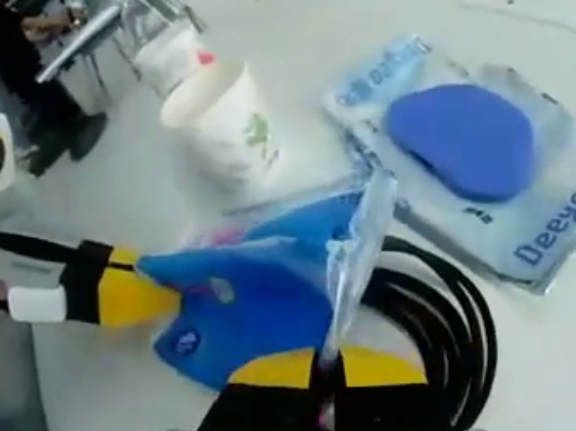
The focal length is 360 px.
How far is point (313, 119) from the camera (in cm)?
29.5
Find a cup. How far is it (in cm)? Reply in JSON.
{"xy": [214, 111], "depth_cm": 19.7}
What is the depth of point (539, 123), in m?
0.19
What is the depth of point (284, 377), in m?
0.08
